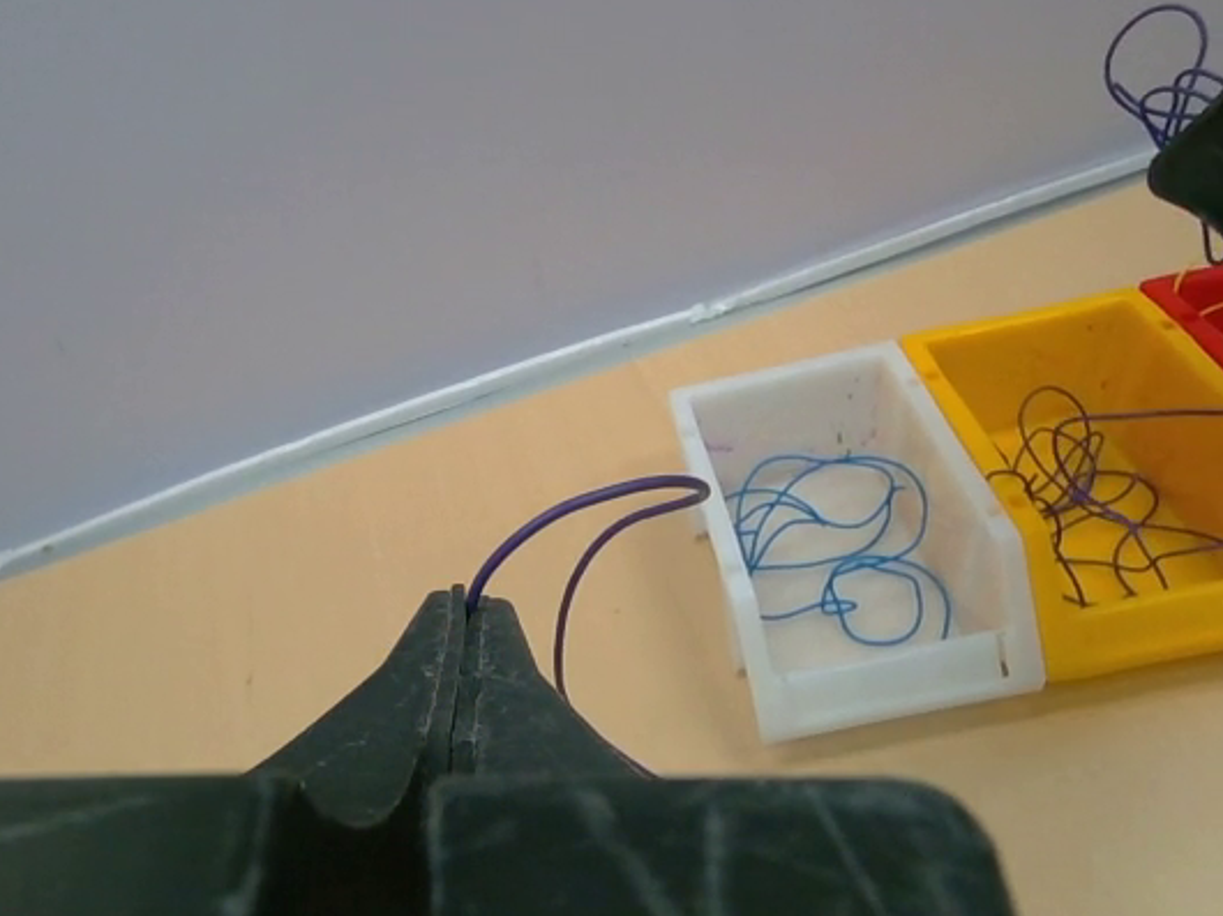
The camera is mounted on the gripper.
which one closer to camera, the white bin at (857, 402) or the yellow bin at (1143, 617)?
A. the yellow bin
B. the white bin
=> A
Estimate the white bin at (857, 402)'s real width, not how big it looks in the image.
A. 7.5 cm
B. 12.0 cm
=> B
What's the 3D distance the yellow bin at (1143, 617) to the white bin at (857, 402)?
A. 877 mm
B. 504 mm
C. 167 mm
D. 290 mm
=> C
